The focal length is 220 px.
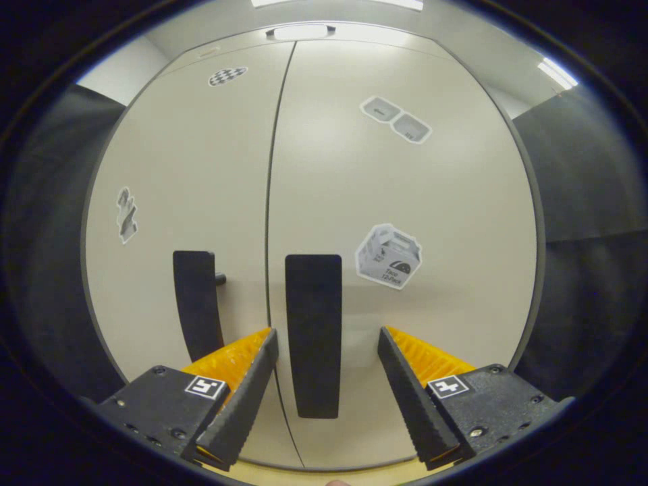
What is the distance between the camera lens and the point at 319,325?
0.362 ft

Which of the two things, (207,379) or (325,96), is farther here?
(325,96)

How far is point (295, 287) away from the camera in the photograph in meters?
0.11

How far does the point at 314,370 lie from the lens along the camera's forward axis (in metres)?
0.11

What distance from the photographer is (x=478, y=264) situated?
142 mm

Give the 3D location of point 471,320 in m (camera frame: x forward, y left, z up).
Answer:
(0.140, -0.124, -0.074)

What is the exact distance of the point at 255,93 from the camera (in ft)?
0.50

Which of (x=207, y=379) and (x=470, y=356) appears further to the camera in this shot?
(x=470, y=356)

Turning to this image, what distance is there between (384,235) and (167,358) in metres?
0.24

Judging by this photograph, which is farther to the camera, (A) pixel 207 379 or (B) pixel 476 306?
(B) pixel 476 306

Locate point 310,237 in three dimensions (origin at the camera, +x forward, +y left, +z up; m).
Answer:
(0.145, 0.009, 0.004)

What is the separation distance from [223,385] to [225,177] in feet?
0.50

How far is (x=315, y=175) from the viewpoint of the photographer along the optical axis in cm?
14.8

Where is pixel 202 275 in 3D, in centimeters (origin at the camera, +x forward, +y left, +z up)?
(10.7, 6.9, -2.1)

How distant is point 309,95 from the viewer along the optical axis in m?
0.15

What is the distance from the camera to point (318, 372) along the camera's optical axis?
0.358 feet

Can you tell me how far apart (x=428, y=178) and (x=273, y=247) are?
0.13m

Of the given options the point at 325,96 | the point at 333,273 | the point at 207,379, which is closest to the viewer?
the point at 207,379

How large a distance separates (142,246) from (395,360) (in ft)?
0.72

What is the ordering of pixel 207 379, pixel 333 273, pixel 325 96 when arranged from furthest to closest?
pixel 325 96 → pixel 333 273 → pixel 207 379

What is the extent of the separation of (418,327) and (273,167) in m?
0.17

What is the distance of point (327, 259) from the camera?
0.11m

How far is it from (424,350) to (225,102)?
0.917ft
